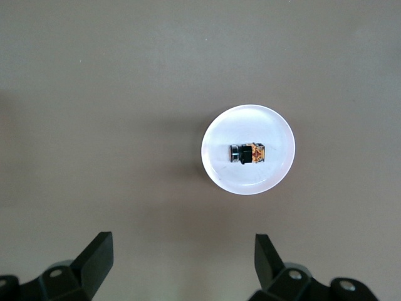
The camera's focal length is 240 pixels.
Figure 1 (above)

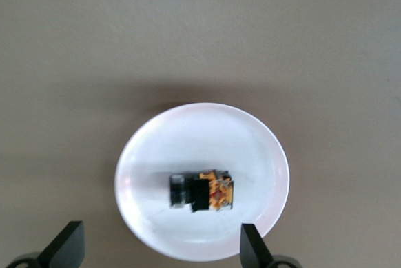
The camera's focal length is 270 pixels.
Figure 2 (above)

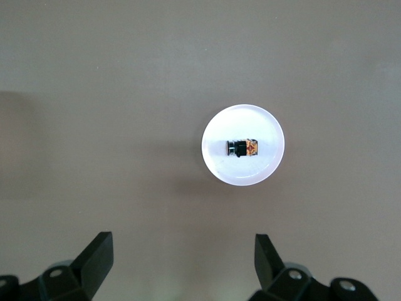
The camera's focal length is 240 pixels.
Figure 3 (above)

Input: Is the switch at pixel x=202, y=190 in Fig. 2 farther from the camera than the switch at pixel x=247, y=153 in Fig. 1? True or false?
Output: false
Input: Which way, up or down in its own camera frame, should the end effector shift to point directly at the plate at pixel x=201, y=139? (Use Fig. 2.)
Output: up
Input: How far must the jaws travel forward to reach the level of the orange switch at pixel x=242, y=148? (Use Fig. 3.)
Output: 14.6 inches
